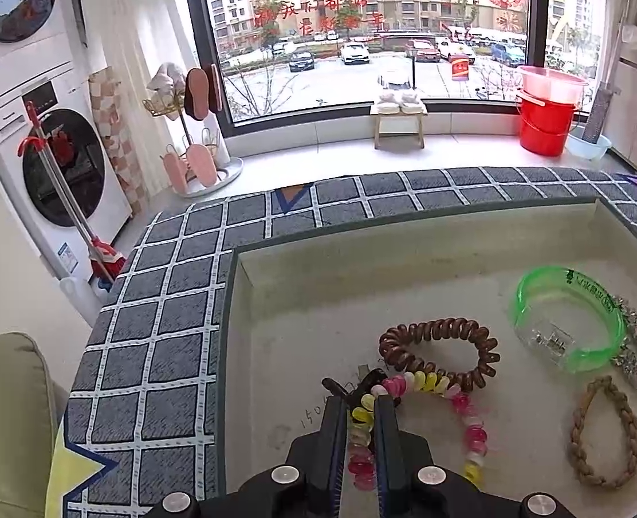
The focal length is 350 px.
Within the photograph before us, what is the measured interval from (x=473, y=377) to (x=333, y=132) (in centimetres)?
183.7

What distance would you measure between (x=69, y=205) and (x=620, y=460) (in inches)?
48.86

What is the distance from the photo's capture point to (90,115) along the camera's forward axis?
4.185 ft

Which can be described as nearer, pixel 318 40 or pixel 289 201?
pixel 289 201

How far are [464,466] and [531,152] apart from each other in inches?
75.04

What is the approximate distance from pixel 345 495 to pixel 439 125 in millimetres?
1947

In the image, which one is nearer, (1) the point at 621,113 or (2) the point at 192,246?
(2) the point at 192,246

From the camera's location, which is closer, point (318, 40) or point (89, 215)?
point (89, 215)

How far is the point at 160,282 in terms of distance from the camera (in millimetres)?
269

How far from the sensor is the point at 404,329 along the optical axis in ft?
0.588

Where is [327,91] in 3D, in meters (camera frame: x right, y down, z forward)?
(0.024, -0.913, 1.777)

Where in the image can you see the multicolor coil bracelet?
(472, 428)

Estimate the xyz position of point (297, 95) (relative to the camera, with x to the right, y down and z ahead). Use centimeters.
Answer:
(-13.4, -89.8, 179.2)

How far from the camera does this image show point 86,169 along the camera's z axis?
1.268 m

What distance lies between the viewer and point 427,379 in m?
0.148

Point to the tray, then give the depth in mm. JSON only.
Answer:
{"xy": [267, 325], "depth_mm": 214}

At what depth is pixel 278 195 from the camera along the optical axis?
335 mm

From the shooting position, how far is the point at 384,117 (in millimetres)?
1647

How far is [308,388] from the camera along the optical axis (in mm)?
176
